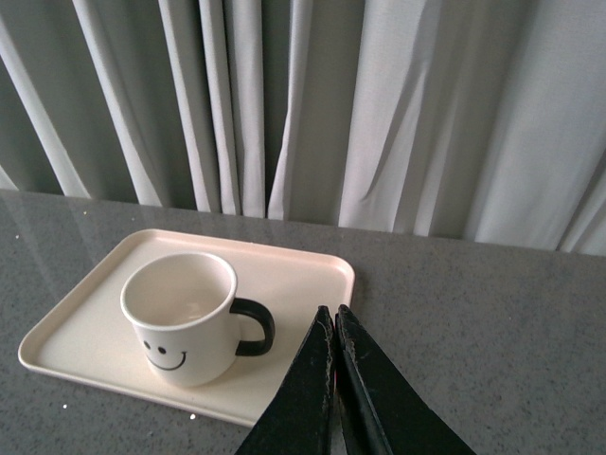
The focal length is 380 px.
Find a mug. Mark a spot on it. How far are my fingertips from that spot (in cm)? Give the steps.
Where the fingertips would meet: pixel (332, 316), depth ≈ 10.0 cm
Mug: pixel (180, 302), depth ≈ 35.8 cm
Forward = object depth − fingertip depth = 35.8 − 10.0 = 25.8 cm
Right of the fingertips ≈ -12.5 cm
Down from the fingertips ≈ 4.5 cm
Total distance = √(forward² + right² + down²) = √(25.8² + (-12.5)² + 4.5²) = 29.0 cm
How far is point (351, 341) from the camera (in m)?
0.08
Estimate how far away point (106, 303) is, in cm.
41.6
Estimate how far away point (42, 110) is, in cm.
51.0
